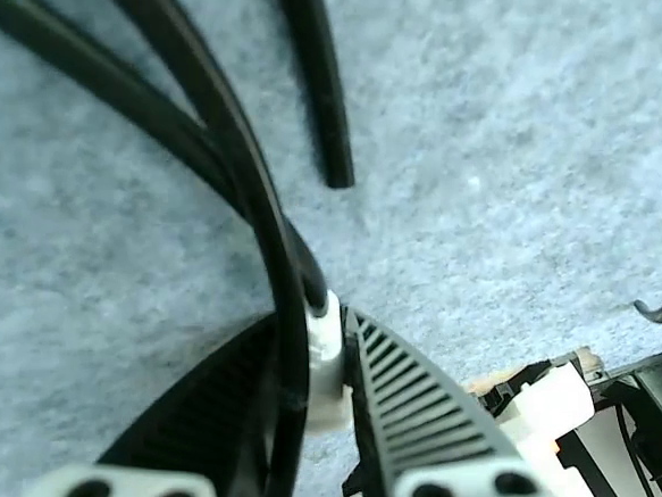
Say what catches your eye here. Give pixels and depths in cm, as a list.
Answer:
- white plug (325, 370): 11.6 cm

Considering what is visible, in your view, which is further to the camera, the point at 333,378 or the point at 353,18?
the point at 333,378

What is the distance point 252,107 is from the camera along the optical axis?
2.93 inches

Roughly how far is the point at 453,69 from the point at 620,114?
4.4 cm

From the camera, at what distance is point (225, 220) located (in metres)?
0.09

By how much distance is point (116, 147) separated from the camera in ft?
0.24

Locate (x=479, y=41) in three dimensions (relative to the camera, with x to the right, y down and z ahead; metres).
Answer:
(0.022, -0.031, 0.077)

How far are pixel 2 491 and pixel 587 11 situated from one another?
0.18m

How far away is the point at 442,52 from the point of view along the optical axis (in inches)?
3.02

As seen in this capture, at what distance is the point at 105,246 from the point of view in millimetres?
87

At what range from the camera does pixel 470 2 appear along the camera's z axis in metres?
0.07

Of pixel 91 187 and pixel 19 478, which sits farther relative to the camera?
pixel 19 478

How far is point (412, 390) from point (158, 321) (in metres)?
0.05

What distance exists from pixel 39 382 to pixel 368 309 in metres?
0.08

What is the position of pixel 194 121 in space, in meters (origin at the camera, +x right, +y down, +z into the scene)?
(-0.019, -0.018, 0.072)

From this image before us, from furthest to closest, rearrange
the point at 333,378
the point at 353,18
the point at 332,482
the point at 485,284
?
the point at 332,482 > the point at 485,284 > the point at 333,378 > the point at 353,18

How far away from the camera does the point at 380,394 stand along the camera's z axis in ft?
0.32

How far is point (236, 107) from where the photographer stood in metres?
0.07
